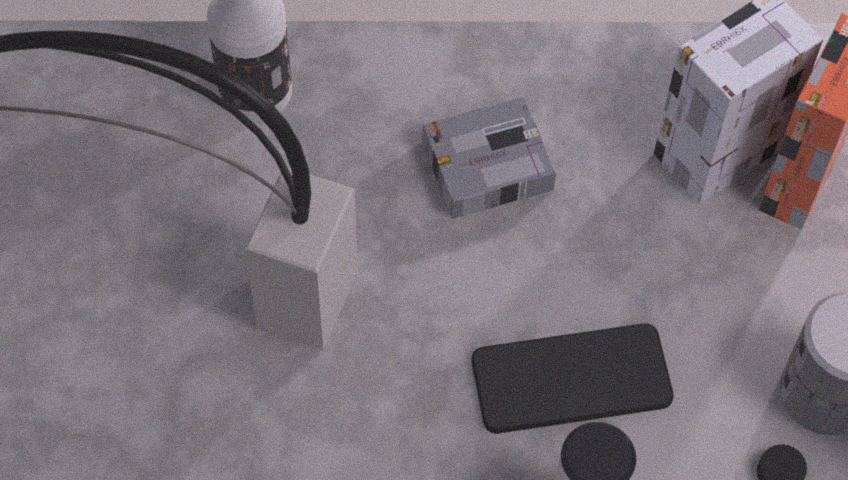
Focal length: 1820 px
Estimate how far from the lens the box @ (488, 157) is. Answer in m. A rough figure will do.
1.5 m
camera to the spot at (605, 247) distance pls
Answer in m. A rough figure will do.
1.5 m
Does the spot at (30, 68) lie beyond 2.2 m of the camera?
No
i need the depth for the phone @ (571, 378)
Answer in m. A rough figure will do.
1.4 m
